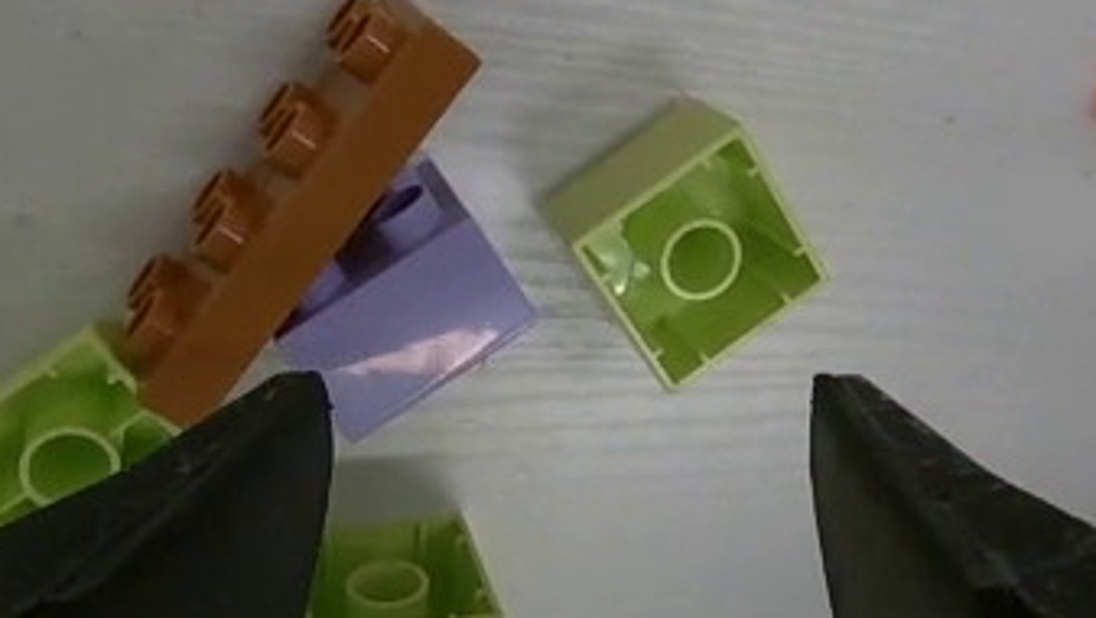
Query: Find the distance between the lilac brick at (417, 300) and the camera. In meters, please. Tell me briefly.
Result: It's about 0.173m away.
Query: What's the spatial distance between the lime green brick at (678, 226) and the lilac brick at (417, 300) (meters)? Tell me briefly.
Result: Around 0.042m, point to point.
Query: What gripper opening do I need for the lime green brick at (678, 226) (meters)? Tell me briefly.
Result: That'd be about 0.031m.
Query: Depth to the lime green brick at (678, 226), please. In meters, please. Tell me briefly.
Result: 0.192m or so.
